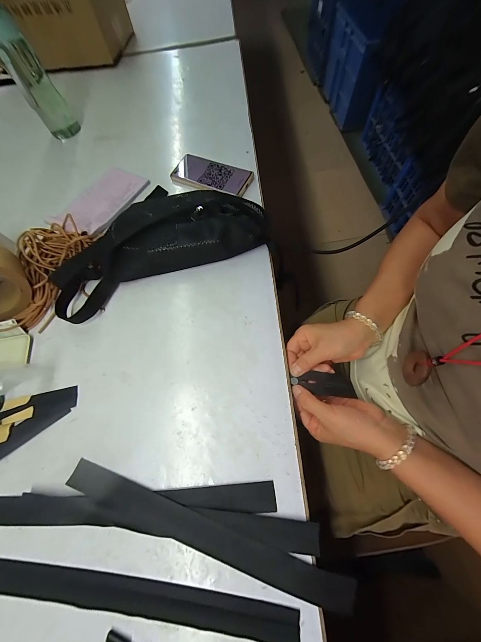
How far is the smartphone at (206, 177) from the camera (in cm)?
49.2
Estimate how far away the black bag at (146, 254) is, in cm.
39.7
